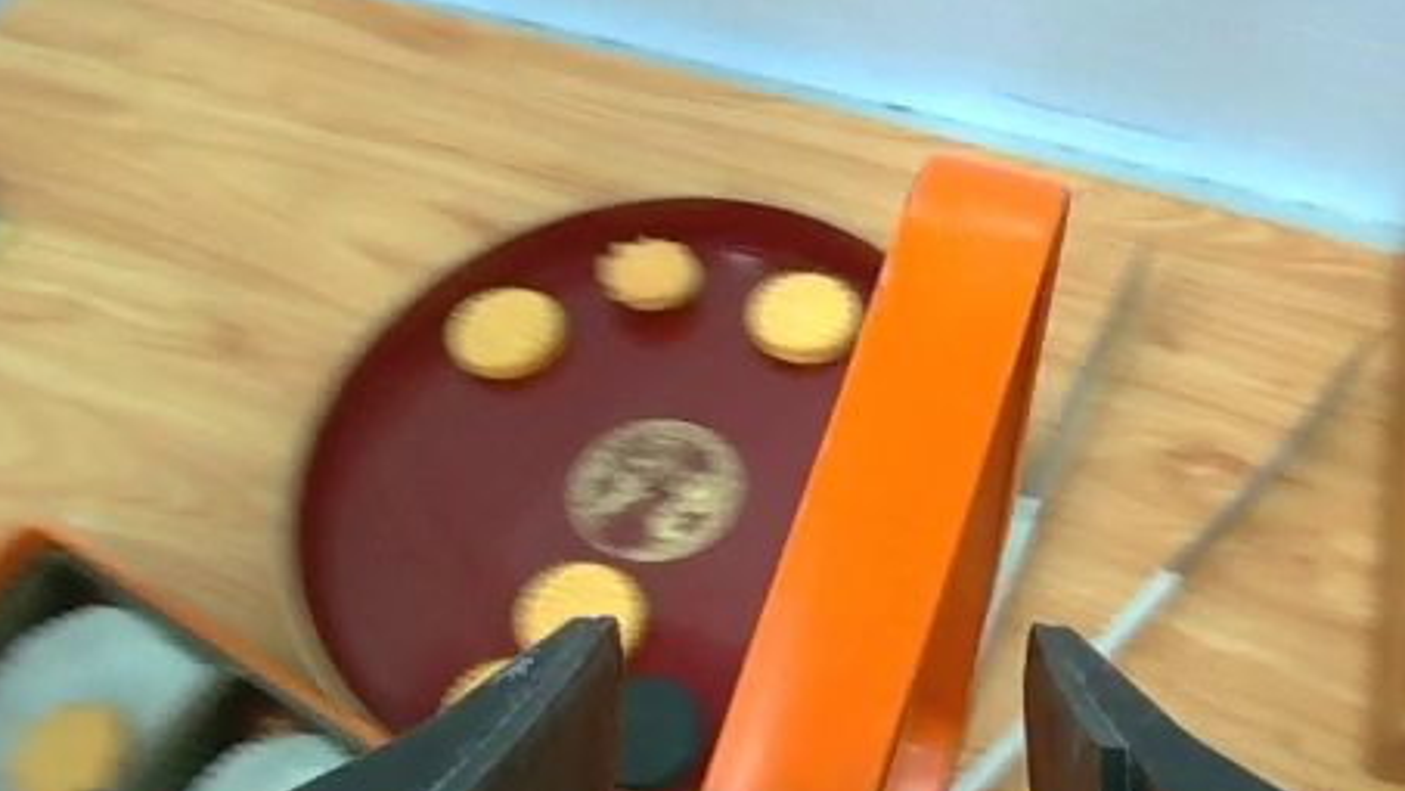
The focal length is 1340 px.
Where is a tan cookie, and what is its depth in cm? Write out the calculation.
Location: (643, 271)
Endpoints: (600, 274), (702, 274)
Apparent size = 702 - 600 = 102 px
Actual size ≈ 4.8 cm
Distance from the camera = focal length × actual size / apparent size = 1340 × 4.8 / 102 = 63.1 cm
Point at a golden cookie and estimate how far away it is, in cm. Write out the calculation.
Location: (507, 321)
Endpoints: (445, 335), (566, 335)
Apparent size = 566 - 445 = 121 px
Actual size ≈ 5.6 cm
Distance from the camera = focal length × actual size / apparent size = 1340 × 5.6 / 121 = 62.0 cm
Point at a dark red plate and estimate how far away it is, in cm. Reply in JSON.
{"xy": [628, 460], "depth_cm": 58.3}
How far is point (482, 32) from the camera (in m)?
0.75
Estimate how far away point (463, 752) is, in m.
0.10
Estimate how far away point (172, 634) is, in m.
0.51
